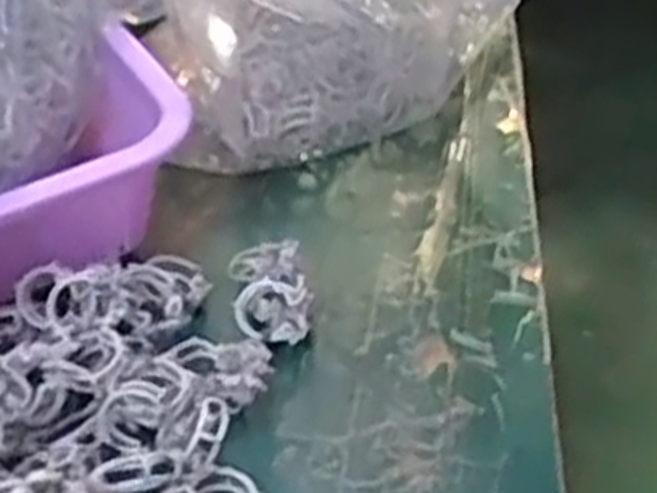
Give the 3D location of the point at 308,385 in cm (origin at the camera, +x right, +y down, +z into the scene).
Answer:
(-0.8, 5.4, 43.7)

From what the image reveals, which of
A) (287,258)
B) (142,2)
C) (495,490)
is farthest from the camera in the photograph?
(142,2)

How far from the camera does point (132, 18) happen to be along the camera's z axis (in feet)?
1.648

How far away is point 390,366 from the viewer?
1.452ft

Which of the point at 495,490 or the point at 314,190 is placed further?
the point at 314,190

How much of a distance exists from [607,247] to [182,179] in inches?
42.38

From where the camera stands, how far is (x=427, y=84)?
0.550m

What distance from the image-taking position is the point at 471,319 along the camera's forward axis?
459mm

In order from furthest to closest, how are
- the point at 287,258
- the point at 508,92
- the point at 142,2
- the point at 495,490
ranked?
the point at 508,92
the point at 142,2
the point at 287,258
the point at 495,490

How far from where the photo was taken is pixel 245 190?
52.4 cm

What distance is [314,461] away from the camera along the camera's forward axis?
41.1cm

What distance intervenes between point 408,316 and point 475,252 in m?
0.051

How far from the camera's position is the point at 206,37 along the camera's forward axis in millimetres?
499

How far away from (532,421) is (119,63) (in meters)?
0.227

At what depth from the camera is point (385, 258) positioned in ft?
1.598

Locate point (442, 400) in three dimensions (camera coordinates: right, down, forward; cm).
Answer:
(4.4, 5.9, 42.7)

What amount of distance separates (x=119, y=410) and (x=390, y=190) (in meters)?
0.180

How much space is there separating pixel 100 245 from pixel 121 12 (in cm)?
11.4

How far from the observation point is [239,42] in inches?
20.54

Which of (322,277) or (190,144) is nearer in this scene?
(322,277)

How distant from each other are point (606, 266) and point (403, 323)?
42.90 inches

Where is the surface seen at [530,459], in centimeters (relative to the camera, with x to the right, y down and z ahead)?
(7.5, 8.0, 41.2)

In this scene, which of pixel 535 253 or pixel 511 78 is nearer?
pixel 535 253
